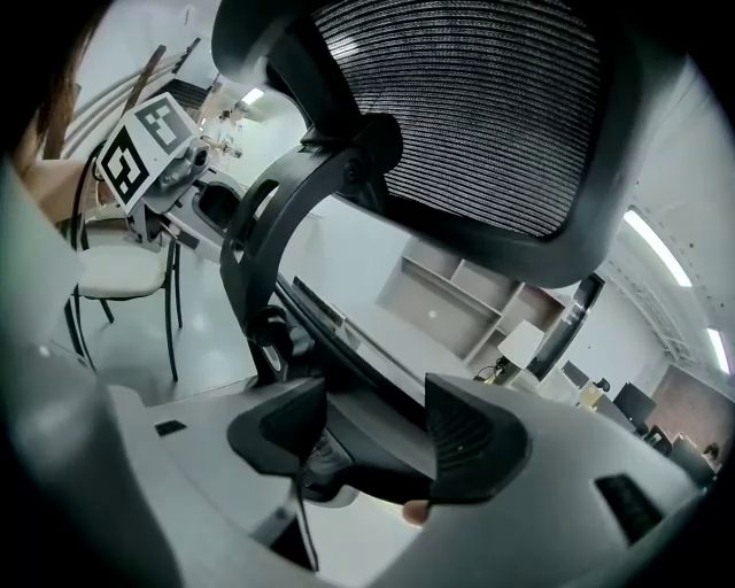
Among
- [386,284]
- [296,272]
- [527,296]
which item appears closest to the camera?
[527,296]

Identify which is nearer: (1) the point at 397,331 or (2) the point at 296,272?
(1) the point at 397,331

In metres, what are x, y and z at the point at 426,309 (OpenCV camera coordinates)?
(0.342, 0.100, 1.024)

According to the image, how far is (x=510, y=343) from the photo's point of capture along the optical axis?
2.062 feet

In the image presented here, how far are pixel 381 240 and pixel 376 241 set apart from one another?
45 millimetres

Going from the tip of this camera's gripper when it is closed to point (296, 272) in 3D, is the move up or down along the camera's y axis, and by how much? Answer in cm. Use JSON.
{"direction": "up", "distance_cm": 21.9}

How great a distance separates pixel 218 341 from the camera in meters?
0.757

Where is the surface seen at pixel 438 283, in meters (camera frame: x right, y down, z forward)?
(0.392, -0.057, 0.966)

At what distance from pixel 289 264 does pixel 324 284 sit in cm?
32.4

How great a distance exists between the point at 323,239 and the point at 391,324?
3.125 ft

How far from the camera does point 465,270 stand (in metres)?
0.845

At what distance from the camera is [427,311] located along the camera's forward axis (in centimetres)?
102.0

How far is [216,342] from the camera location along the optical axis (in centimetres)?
74.3

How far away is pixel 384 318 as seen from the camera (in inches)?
36.88

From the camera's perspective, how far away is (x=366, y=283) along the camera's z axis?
122.0 centimetres

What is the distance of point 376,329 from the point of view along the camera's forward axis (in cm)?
80.4

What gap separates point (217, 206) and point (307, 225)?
45.63 inches

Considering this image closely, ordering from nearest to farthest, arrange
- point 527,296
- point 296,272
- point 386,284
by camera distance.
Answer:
1. point 527,296
2. point 386,284
3. point 296,272

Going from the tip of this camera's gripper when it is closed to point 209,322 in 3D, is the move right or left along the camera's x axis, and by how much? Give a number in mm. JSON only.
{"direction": "left", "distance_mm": 952}

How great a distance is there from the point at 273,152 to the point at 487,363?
99.09 inches

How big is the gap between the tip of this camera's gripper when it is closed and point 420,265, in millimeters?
951

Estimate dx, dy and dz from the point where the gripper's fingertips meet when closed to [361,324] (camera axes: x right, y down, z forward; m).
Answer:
(-0.034, 0.089, 0.668)

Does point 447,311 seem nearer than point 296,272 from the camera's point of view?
Yes

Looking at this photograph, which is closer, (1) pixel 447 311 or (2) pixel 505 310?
(2) pixel 505 310

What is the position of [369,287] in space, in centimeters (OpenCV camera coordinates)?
(-0.7, -3.6, 119.0)

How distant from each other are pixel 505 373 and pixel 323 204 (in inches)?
70.85

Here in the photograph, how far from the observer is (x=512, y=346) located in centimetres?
61.7
